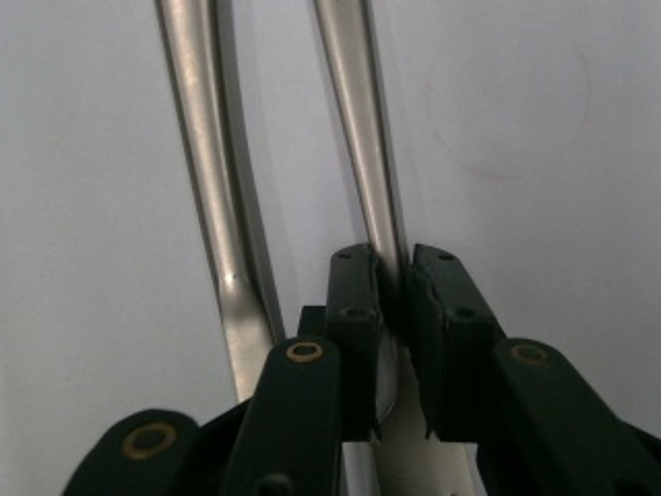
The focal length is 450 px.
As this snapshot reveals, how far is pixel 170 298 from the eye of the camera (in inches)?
4.32

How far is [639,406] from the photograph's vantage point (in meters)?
0.113

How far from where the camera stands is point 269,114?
9.2 centimetres

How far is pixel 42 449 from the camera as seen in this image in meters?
0.112

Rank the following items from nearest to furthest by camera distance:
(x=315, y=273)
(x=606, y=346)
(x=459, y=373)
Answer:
(x=459, y=373) → (x=315, y=273) → (x=606, y=346)

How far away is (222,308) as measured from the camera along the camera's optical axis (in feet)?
0.304

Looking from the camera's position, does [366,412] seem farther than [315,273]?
No

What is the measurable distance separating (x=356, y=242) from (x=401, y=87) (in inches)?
1.63

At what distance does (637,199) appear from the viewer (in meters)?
0.109

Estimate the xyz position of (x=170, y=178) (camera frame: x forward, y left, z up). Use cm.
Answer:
(9.4, 3.3, 1.4)

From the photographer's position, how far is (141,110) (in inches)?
3.97

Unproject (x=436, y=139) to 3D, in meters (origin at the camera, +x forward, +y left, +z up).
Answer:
(0.107, -0.026, 0.026)

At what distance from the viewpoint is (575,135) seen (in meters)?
0.107

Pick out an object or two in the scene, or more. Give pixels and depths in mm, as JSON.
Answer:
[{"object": "knife", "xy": [201, 145], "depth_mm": 86}]

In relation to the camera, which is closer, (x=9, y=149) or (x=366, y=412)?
(x=366, y=412)

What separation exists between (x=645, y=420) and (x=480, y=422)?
0.074 meters
